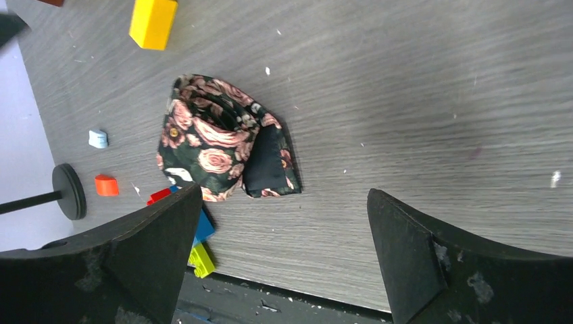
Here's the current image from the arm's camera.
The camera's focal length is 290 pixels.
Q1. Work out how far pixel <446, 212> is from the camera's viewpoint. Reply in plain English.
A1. The camera is 17.3 centimetres from pixel <446, 212>.

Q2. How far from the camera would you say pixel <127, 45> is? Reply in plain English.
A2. Close to 33.4 centimetres.

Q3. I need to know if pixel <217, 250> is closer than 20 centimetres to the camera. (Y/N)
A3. N

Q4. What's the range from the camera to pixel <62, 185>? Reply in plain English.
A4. It's roughly 53.4 centimetres from the lens.

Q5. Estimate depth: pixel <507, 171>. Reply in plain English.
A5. Around 15.1 centimetres.

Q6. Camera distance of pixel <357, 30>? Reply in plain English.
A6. It's 18.0 centimetres away.

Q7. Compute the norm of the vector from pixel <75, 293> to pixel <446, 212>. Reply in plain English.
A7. About 17.8 centimetres apart.

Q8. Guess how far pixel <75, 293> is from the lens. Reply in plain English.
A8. I'd say 6.4 centimetres.

